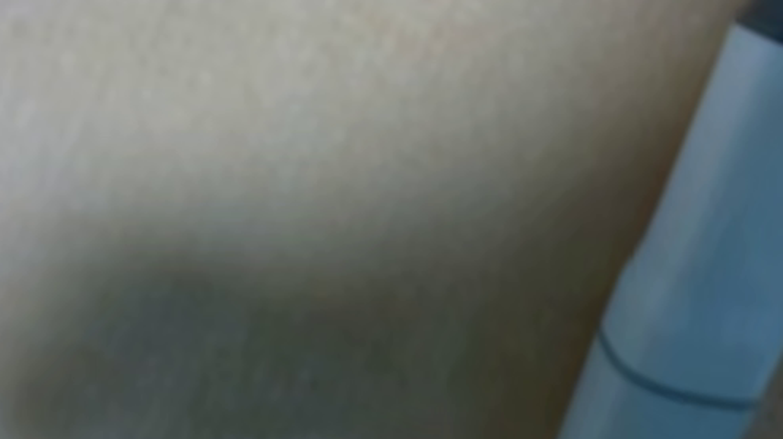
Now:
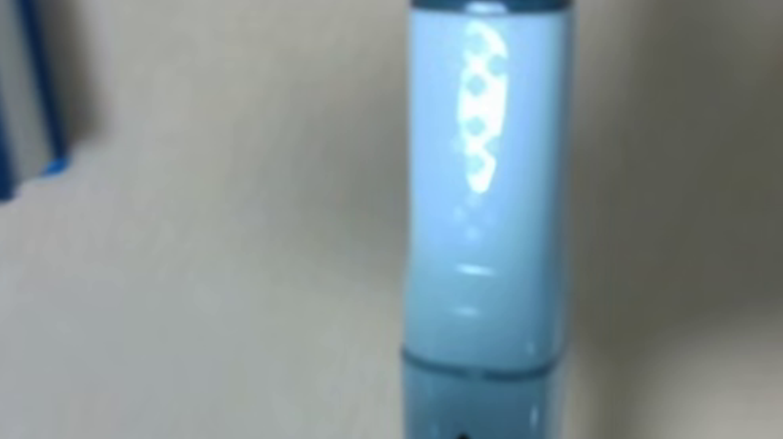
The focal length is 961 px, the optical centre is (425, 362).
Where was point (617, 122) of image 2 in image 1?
[582, 112]
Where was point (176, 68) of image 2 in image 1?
out of view
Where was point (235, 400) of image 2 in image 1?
out of view
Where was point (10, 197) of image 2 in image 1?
out of view
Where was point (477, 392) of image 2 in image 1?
moved
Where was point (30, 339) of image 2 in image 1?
out of view
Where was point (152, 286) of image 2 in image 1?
out of view
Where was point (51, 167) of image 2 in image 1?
out of view
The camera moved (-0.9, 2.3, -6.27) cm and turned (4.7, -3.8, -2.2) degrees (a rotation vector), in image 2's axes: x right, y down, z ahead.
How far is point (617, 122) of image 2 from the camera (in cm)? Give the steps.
Match in image 1: (582, 112)
Lens distortion: small
With the camera's turn undone = (582, 112) rotated by (-4.7, 3.8, 2.2) degrees = (653, 199)
Shift in y = 199 - 122 = 77 px
Pixels from centre = 199 - 362 = -163 px
Depth = (focal length × move down - pixels from centre × move ahead) / shift = (961 × 2.3 - (-163) × (-6.27)) / 77 = (2210.3 - 1022.01) / 77 = 1188.29 / 77 = 15.4 cm
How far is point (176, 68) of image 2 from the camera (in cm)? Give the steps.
Match in image 1: out of view, so can't triangulate
Depth ≈ 15.4 cm
